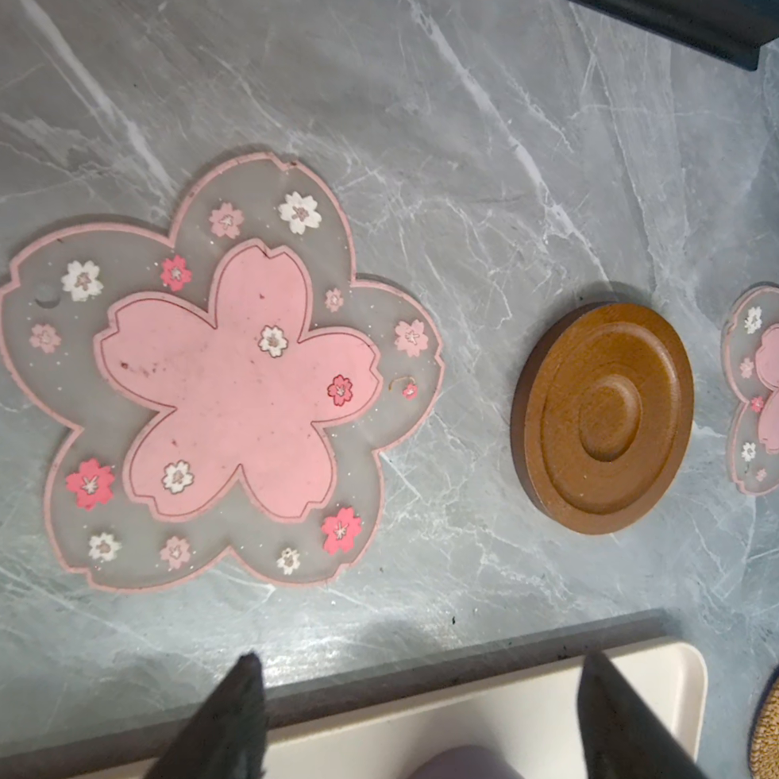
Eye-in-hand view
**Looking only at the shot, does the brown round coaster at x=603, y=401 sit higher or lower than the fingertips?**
higher

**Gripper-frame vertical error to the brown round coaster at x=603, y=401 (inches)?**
down: 1.6 in

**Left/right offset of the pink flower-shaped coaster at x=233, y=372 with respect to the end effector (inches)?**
left: 2.7 in

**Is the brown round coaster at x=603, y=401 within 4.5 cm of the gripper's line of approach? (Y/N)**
N

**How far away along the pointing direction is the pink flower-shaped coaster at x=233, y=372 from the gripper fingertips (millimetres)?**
117 mm

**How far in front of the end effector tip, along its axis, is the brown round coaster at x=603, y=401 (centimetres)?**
17.3 cm

